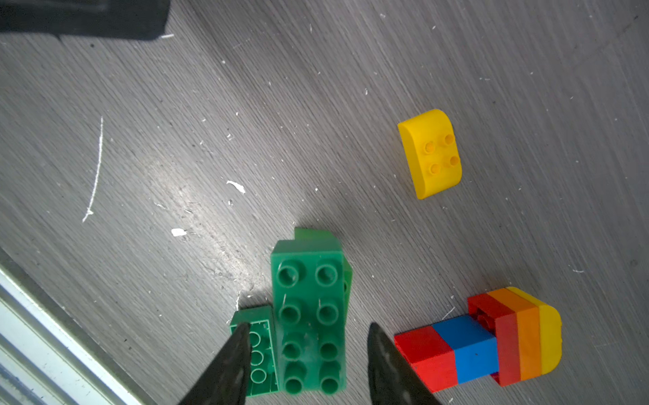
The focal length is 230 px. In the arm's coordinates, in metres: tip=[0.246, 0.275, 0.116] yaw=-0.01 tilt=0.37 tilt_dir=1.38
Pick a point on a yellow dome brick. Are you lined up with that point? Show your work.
Yellow dome brick: at (430, 154)
Where the gripper would land: (315, 333)
Error right in the picture ≈ 0.092 m
Error up in the picture ≈ 0.078 m
Picture right, in the arm's axes = (cos(yaw), sin(yaw)) = (cos(-0.01), sin(-0.01)) = (1.000, -0.010)
Picture up, in the arm's axes = (-sin(yaw), cos(yaw)) = (0.010, 1.000)
Move = error right · picture right + error up · picture up = 0.092 · (1.000, -0.010) + 0.078 · (0.010, 1.000) = (0.093, 0.077) m
New position = tip + move = (0.246, 0.275) + (0.093, 0.077) = (0.339, 0.352) m
Distance to move = √(0.093² + 0.077²) = 0.121 m
Lined up (within 0.02 m)? 0.121 ≥ 0.02, so no
